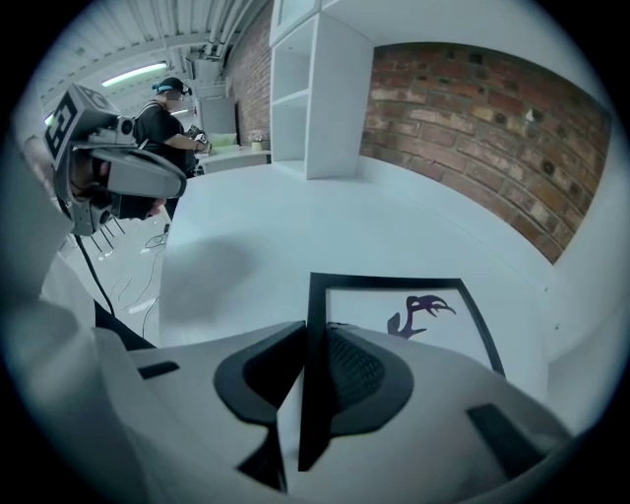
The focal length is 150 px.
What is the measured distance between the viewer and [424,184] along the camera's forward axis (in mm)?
348

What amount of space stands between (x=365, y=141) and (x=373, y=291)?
636 millimetres

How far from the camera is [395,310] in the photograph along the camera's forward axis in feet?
0.448

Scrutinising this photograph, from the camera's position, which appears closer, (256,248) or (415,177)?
(256,248)

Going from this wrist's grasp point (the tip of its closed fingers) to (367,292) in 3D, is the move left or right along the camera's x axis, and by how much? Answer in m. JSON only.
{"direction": "right", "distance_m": 0.064}

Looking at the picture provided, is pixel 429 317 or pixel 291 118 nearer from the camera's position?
pixel 429 317

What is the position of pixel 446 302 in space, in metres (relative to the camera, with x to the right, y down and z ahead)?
(0.163, 0.067, 0.142)

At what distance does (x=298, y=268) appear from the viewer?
173mm

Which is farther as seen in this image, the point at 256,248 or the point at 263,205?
the point at 263,205

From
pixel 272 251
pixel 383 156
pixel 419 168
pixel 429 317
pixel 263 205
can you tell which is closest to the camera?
pixel 429 317

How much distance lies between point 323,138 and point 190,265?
449mm

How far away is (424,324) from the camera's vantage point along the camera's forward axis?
12.8 cm

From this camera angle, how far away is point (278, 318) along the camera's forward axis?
4.96 inches

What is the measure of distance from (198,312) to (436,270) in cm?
30.4

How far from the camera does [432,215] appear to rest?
13.04 inches

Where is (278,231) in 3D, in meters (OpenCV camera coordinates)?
(-0.056, -0.025, 0.224)

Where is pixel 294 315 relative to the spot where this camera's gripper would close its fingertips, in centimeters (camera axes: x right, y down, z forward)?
(-1.1, 1.0, 2.5)

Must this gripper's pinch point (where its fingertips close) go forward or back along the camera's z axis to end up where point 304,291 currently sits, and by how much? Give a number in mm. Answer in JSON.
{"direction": "forward", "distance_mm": 43}

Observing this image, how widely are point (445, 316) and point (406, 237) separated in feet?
0.477

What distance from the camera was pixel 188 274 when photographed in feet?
0.491

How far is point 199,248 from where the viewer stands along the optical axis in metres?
0.184

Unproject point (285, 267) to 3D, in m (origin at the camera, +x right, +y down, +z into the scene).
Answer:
(-0.034, 0.023, 0.173)

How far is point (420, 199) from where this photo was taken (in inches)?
14.63

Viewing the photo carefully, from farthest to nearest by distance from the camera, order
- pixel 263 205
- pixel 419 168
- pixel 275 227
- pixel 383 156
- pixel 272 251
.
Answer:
pixel 383 156, pixel 419 168, pixel 263 205, pixel 275 227, pixel 272 251

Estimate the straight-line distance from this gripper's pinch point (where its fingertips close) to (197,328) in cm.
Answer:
10.4

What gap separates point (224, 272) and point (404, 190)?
504 mm

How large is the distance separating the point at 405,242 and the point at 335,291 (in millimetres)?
161
